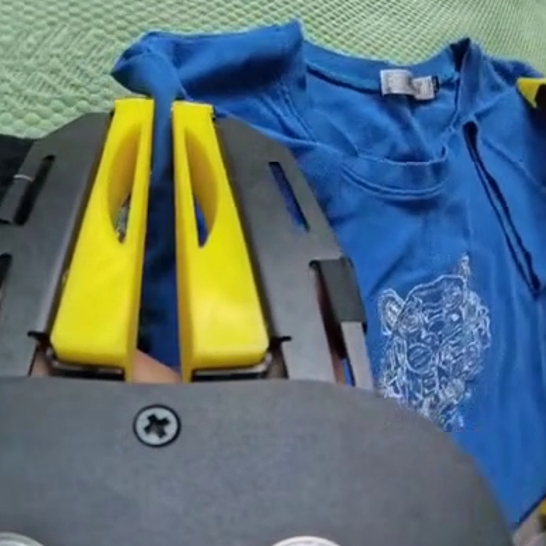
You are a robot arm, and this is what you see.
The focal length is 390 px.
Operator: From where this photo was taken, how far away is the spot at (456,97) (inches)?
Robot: 14.3 inches
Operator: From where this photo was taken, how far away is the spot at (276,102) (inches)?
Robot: 9.9 inches
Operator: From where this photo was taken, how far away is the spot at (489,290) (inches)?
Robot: 14.9 inches
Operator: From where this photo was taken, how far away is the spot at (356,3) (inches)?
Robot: 12.4 inches
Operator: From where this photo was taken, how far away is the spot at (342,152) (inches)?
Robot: 11.1 inches
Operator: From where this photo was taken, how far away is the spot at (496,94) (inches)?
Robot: 16.0 inches
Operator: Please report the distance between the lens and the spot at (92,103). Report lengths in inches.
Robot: 7.8 inches
